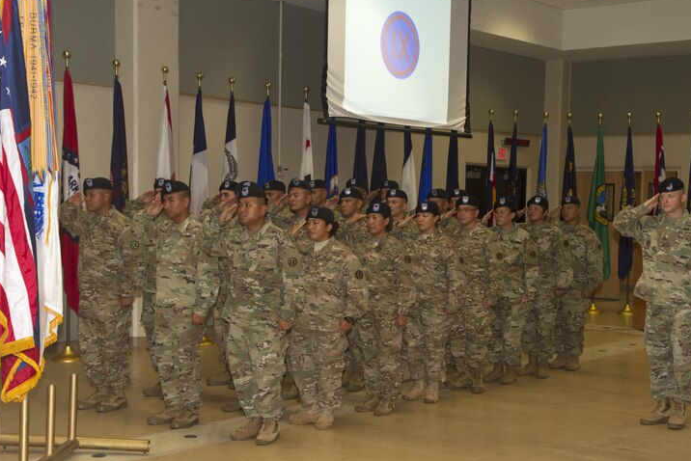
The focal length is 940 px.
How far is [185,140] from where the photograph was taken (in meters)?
10.1

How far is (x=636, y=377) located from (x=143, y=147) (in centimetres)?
519

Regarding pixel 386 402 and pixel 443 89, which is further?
pixel 443 89

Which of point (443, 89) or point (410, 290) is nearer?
point (410, 290)

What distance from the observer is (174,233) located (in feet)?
20.0

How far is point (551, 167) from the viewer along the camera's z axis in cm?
1513

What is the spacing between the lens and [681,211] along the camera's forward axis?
634 cm

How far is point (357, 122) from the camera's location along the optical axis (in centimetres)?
1062

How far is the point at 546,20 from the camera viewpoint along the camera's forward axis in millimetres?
13847

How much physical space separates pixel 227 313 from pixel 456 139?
6.93 metres

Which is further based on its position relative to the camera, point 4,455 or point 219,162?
point 219,162

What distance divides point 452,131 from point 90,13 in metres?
4.76

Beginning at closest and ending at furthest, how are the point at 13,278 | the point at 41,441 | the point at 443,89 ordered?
the point at 13,278 < the point at 41,441 < the point at 443,89

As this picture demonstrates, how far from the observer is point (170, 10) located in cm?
962

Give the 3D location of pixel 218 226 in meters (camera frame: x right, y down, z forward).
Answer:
(-0.82, -0.03, 6.08)

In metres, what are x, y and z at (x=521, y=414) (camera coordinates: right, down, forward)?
(1.25, 1.31, 6.68)

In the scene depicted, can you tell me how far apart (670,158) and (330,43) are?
6625mm

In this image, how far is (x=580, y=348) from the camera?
8675 millimetres

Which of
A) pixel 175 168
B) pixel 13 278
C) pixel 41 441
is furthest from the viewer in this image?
pixel 175 168

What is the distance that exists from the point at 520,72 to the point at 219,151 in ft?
20.2

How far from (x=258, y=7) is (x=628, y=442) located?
6.88 meters

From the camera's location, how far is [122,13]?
940 centimetres

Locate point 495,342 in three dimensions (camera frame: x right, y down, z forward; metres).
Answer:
(1.29, 0.97, 8.07)
